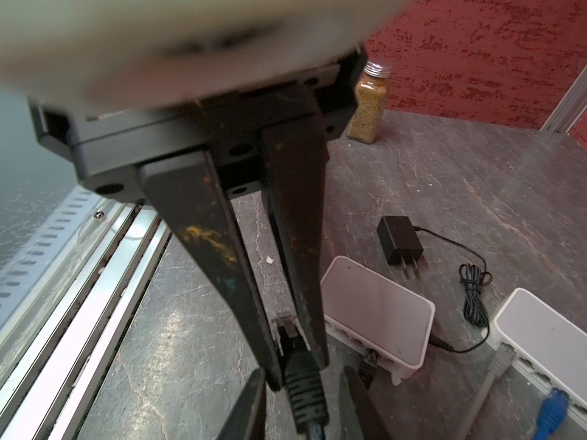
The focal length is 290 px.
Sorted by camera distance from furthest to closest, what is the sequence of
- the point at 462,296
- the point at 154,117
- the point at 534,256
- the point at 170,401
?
the point at 534,256
the point at 462,296
the point at 170,401
the point at 154,117

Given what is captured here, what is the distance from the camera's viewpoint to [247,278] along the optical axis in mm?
92

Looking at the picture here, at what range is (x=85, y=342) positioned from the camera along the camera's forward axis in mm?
238

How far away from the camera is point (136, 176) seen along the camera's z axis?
86 mm

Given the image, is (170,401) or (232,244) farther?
(170,401)

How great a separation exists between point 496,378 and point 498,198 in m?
0.282

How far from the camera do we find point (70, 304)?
0.848 feet

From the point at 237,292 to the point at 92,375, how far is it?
0.689 ft

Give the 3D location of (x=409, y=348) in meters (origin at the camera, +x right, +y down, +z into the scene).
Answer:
(0.097, 0.101, 0.236)

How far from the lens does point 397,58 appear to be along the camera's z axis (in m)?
0.596

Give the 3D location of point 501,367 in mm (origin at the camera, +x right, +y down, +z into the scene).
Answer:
(177, 117, 238)

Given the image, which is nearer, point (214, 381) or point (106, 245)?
point (214, 381)

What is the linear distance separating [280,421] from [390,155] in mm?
399

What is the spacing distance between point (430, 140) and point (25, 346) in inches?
23.69

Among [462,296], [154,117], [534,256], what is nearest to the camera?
[154,117]

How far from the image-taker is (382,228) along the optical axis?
1.109 ft

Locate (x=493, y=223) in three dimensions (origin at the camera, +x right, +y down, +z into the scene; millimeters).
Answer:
(275, 5, 388)

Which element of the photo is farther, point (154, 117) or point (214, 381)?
point (214, 381)

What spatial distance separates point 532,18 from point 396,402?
0.687m

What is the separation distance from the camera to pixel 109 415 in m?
0.206

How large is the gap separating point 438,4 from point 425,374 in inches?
23.56

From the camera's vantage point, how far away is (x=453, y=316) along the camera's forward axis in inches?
11.29

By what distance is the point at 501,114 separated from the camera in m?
0.658
